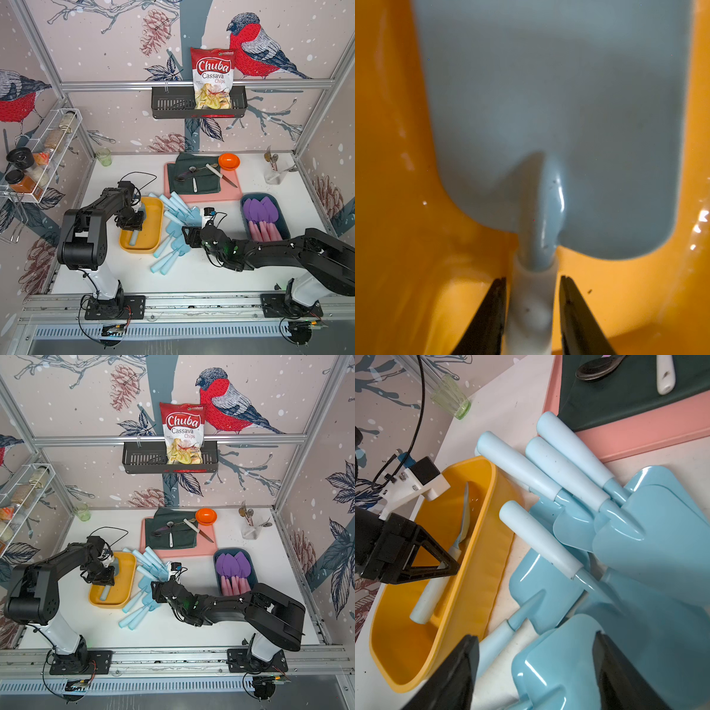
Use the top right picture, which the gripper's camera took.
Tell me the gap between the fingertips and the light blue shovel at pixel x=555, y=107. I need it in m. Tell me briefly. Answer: Measured from the fingertips, the light blue shovel at pixel x=555, y=107 is 0.077m away.
